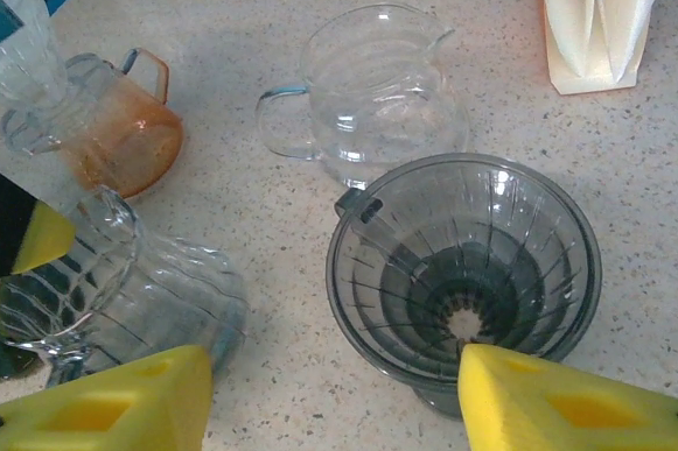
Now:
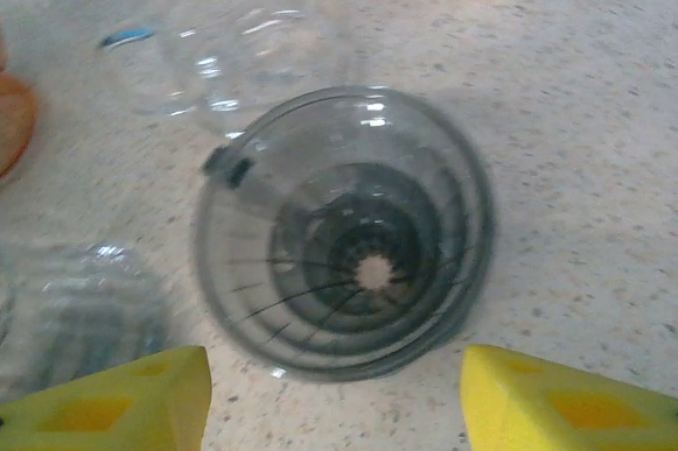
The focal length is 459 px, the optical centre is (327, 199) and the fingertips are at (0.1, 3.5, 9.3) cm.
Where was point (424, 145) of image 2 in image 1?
[538, 213]
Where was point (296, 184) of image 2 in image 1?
[414, 230]
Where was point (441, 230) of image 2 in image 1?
[543, 288]
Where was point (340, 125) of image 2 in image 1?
[463, 185]
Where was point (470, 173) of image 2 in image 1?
[580, 240]
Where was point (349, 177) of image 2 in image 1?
[461, 232]
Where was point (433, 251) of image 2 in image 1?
[532, 306]
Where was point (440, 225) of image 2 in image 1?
[542, 285]
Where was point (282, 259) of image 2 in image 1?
[391, 291]
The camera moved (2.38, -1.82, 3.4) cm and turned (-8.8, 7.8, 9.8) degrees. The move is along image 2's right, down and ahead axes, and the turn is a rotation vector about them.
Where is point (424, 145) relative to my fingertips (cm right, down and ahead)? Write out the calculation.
Match in image 1: (538, 213)
Lens distortion: small
Corrected for the turn = (538, 213) rotated by (8.8, -7.8, -9.8) degrees = (462, 114)
Shift in x = 462 - 424 = 38 px
Pixels from centre = 462 - 327 = 135 px
Depth = (focal length × move right - pixels from centre × move ahead) / shift = (459 × 2.38 - 135 × 3.4) / 38 = (1092.42 - 459) / 38 = 633.42 / 38 = 16.7 cm
Right of the camera = (x - centre x) × depth / focal length = (424 - 327) × 16.7 / 459 = 3.5 cm
Down from the camera = (y - centre y) × depth / focal length = (145 - 199) × 16.7 / 459 = -2.0 cm
From the fingertips = (right, down, depth) - fingertips = (3.5, -2.0, 16.7) - (0.1, 3.5, 9.3) = (3.4, -5.5, 7.4) cm
If I closed now, would that point be between the fingertips? no
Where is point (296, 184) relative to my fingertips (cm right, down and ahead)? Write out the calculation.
Match in image 1: (414, 230)
Lens distortion: small
Corrected for the turn = (414, 230) rotated by (8.8, -7.8, -9.8) degrees = (349, 150)
Shift in x = 349 - 296 = 53 px
Pixels from centre = 349 - 327 = 22 px
Depth = (focal length × move right - pixels from centre × move ahead) / shift = (459 × 2.38 - 22 × 3.4) / 53 = (1092.42 - 74.8) / 53 = 1017.62 / 53 = 19.2 cm
Right of the camera = (x - centre x) × depth / focal length = (296 - 327) × 19.2 / 459 = -1.3 cm
Down from the camera = (y - centre y) × depth / focal length = (184 - 199) × 19.2 / 459 = -0.6 cm
From the fingertips = (right, down, depth) - fingertips = (-1.3, -0.6, 19.2) - (0.1, 3.5, 9.3) = (-1.4, -4.1, 9.9) cm
If I closed now, would that point be between the fingertips? no
